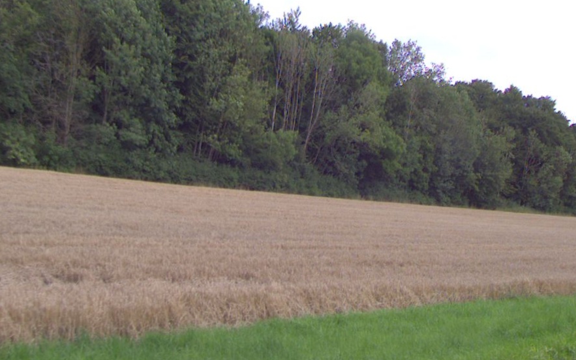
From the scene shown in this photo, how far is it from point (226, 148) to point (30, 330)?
67.6m

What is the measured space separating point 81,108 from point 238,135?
717 inches

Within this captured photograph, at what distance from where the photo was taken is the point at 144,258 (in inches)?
561

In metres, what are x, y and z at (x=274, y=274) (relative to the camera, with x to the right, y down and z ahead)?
(-0.33, 2.13, 15.11)

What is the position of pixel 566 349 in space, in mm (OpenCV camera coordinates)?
(3419, 2017, 7958)

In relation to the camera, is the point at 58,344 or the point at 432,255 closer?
the point at 58,344

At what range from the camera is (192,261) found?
48.8 feet

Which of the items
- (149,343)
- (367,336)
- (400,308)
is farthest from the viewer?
(400,308)

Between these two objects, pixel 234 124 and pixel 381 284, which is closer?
pixel 381 284

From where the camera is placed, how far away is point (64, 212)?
22397 millimetres

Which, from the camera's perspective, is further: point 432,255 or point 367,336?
point 432,255

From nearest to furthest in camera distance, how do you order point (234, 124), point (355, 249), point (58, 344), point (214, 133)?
point (58, 344) → point (355, 249) → point (214, 133) → point (234, 124)

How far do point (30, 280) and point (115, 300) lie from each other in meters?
2.93

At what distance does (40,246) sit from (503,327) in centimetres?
986

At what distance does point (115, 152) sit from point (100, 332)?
57330 millimetres

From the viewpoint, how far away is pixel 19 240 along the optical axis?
14998 millimetres

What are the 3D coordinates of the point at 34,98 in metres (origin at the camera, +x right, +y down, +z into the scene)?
(-24.55, -7.55, 62.62)

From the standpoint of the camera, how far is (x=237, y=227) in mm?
24746

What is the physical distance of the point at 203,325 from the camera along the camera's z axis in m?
10.3

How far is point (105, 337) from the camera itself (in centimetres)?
855

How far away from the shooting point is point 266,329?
982 cm

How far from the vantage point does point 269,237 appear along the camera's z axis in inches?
909

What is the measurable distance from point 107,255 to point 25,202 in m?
12.1
